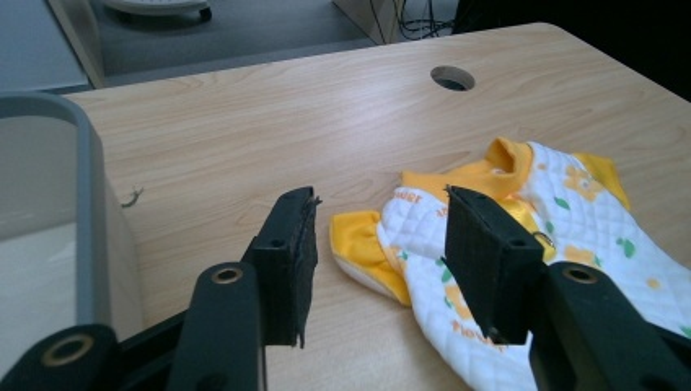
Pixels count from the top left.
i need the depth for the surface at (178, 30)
1469 millimeters.
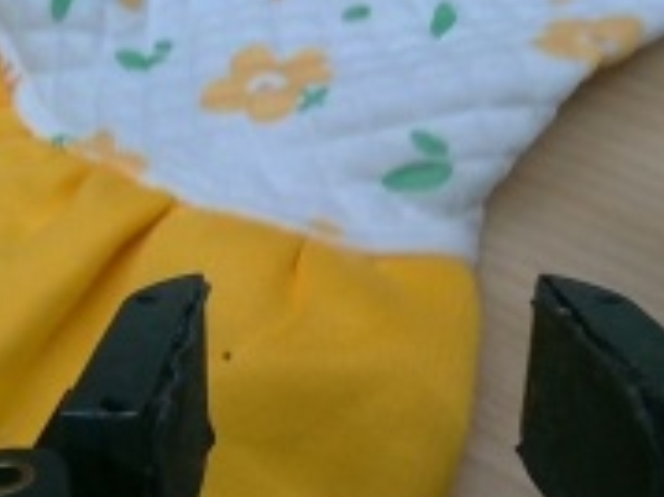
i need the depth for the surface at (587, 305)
90 millimeters.
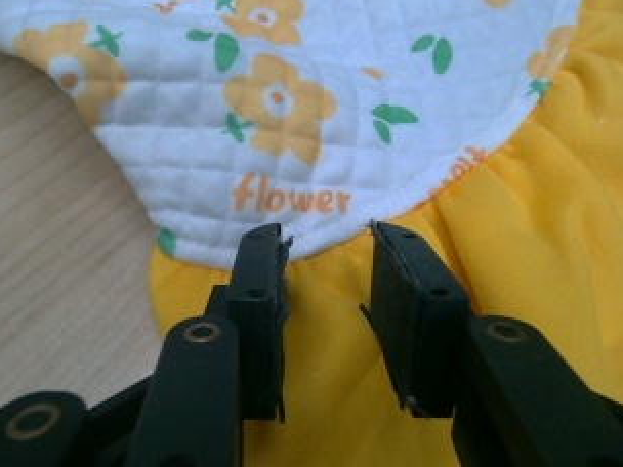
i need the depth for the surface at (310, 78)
104 millimeters.
